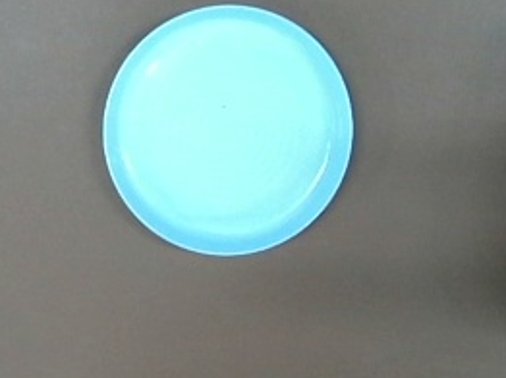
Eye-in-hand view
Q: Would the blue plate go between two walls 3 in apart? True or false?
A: False.
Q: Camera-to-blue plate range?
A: 22.3 in.
